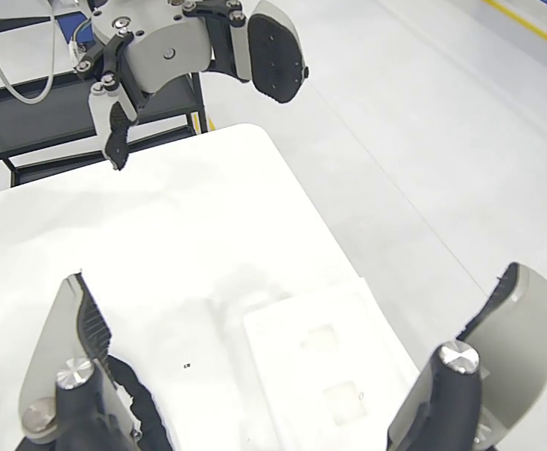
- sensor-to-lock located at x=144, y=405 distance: 448 mm
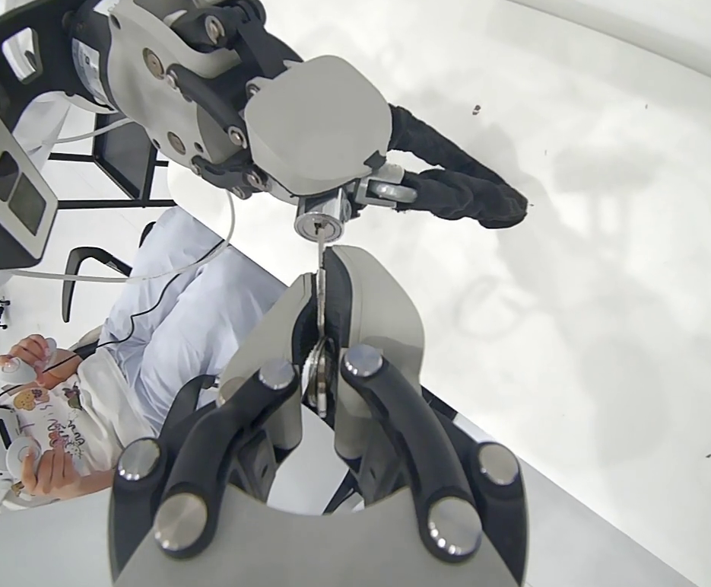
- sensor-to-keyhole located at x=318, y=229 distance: 131 mm
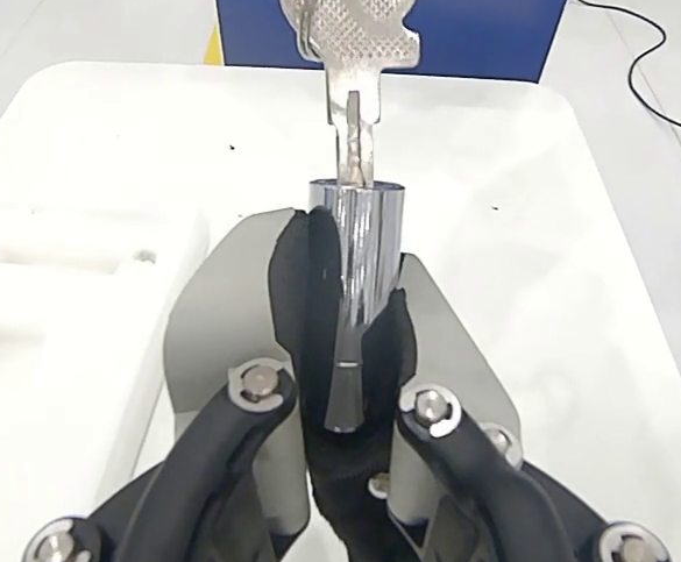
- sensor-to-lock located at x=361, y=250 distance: 107 mm
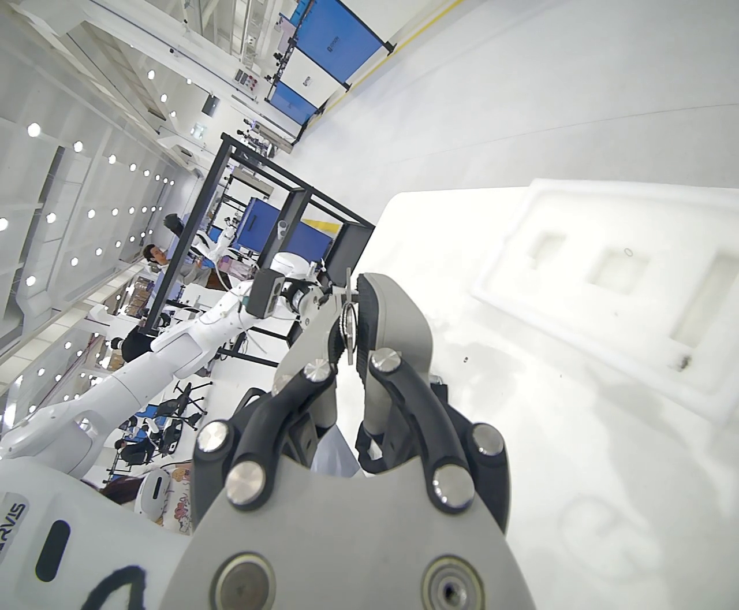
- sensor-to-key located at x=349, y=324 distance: 112 mm
